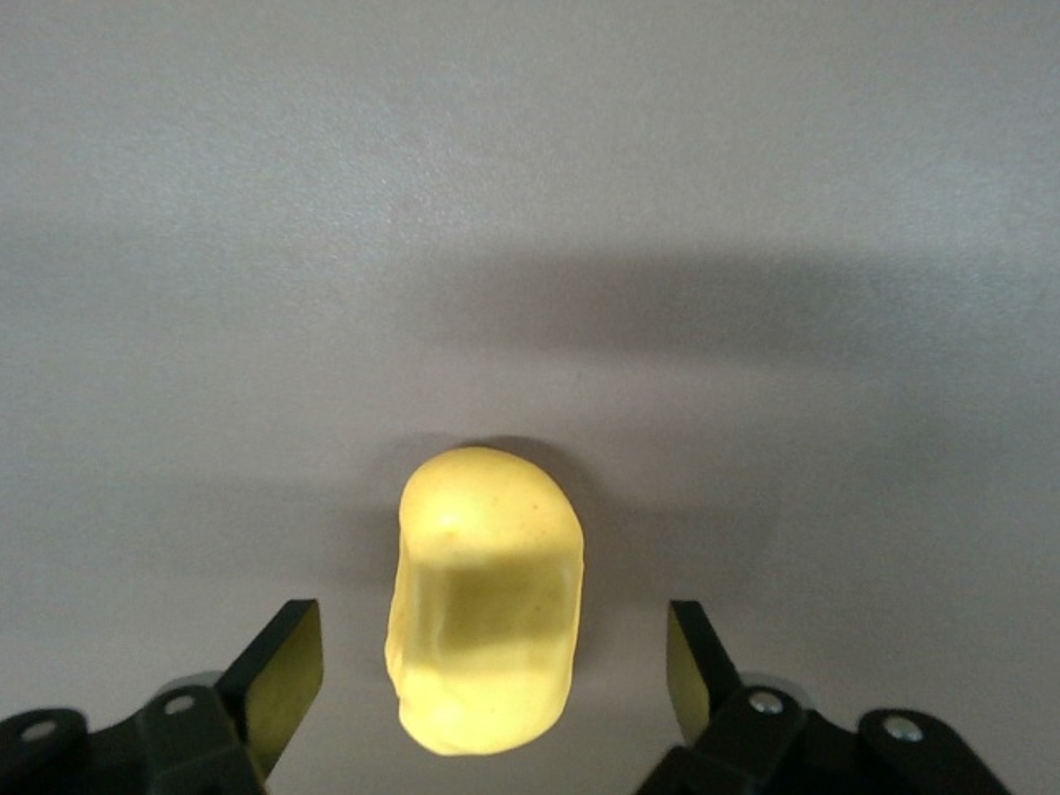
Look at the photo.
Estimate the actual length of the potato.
Approximately 3.2 inches
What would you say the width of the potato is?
Approximately 1.9 inches
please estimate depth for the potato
Approximately 6.3 inches
